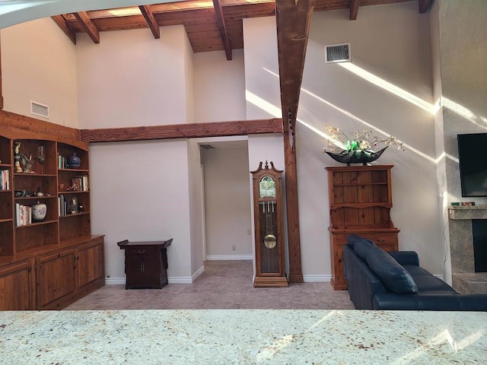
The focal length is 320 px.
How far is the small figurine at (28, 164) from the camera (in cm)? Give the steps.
Opposite edges: (29, 154), (29, 172)
Real span ~ 25.2 cm
Span in pixels = 172 - 154 = 18 px
Distance = focal length * real span / span in pixels = 320 * 25.2 / 18 = 448.0 cm
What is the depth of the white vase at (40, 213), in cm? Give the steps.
Opposite edges: (39, 202), (39, 221)
Real span ~ 25.6 cm
Span in pixels = 221 - 202 = 19 px
Distance = focal length * real span / span in pixels = 320 * 25.6 / 19 = 431.2 cm
